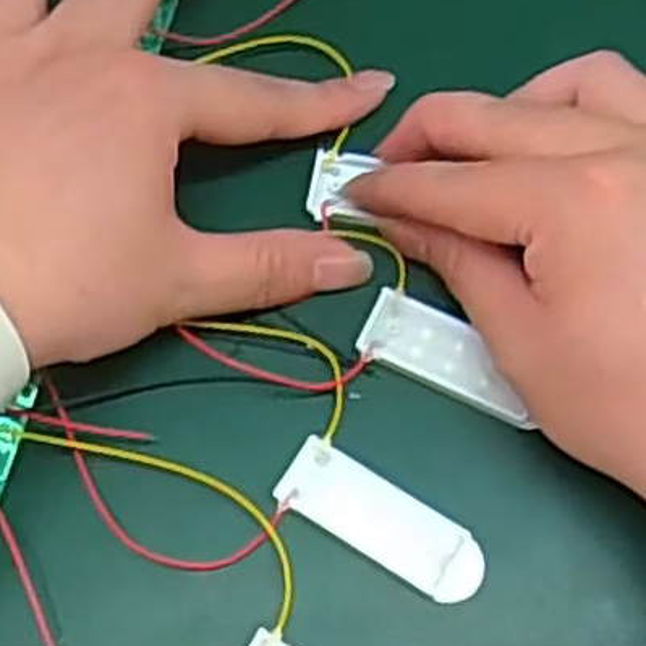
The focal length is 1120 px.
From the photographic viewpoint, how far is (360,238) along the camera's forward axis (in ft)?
1.080

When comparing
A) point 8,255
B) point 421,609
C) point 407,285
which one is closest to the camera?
point 8,255

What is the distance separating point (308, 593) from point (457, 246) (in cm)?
10.0

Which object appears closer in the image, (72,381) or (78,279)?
(78,279)

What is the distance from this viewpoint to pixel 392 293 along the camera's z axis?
32.0 cm

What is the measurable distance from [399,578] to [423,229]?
9.6cm

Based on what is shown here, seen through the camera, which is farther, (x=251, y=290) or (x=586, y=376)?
(x=251, y=290)

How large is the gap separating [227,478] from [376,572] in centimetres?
4.7

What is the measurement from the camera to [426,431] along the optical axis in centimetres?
30.9

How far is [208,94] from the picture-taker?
0.302 metres

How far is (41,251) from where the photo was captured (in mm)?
255

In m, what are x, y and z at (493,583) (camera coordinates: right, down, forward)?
(0.045, 0.069, 0.296)

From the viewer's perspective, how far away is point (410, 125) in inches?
12.52

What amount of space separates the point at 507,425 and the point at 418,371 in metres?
0.029

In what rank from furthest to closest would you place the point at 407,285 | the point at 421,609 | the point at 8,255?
1. the point at 407,285
2. the point at 421,609
3. the point at 8,255

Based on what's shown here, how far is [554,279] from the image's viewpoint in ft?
0.869

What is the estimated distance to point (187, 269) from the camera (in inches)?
11.60

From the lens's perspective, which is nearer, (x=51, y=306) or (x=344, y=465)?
(x=51, y=306)

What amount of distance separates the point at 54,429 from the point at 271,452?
0.060 m

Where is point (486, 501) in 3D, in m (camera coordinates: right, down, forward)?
(0.044, 0.048, 0.302)

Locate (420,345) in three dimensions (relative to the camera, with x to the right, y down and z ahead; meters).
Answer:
(0.027, 0.006, 0.315)

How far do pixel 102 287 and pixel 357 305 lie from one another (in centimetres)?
8.1

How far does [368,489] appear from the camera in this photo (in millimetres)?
301
